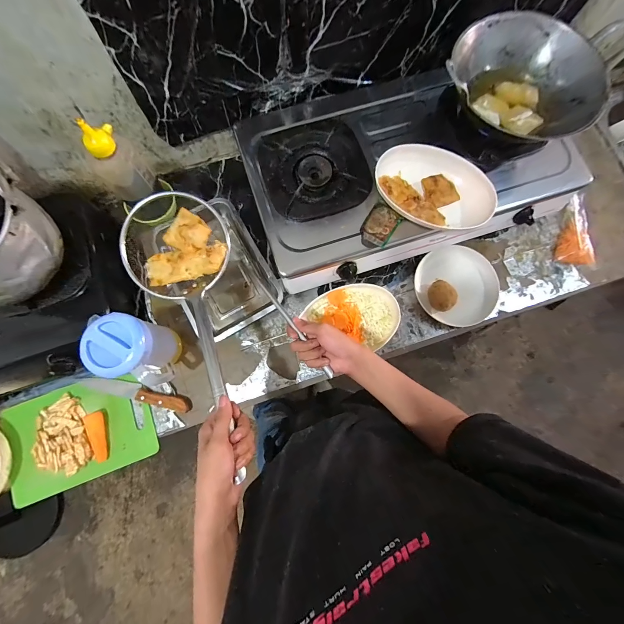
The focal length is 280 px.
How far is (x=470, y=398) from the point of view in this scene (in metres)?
1.464

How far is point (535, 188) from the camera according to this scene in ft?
2.362

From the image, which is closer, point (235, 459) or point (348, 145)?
point (235, 459)

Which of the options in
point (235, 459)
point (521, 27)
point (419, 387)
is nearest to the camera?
point (235, 459)

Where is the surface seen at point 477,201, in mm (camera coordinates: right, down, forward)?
(323, -215, 551)

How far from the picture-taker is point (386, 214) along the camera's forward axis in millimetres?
569

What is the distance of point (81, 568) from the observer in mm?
1286

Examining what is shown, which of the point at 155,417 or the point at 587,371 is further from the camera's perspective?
the point at 587,371

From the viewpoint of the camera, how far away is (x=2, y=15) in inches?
15.40

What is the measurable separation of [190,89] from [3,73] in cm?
27.9

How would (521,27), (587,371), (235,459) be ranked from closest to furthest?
(235,459) < (521,27) < (587,371)

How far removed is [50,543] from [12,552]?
147 mm

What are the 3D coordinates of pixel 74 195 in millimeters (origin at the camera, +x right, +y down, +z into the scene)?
(-486, -237, 577)

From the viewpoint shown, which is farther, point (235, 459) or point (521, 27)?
point (521, 27)

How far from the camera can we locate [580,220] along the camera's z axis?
0.700 metres

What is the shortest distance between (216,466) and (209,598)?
0.437 feet

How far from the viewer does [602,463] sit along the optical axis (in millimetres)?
1396

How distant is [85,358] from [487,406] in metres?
1.672

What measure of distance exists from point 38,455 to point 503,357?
1847 millimetres

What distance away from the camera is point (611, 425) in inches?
57.37

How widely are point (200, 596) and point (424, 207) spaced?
0.662 metres

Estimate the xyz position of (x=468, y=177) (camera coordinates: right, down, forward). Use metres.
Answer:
(0.300, -0.258, 0.544)

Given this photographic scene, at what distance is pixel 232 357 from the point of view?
2.076 ft
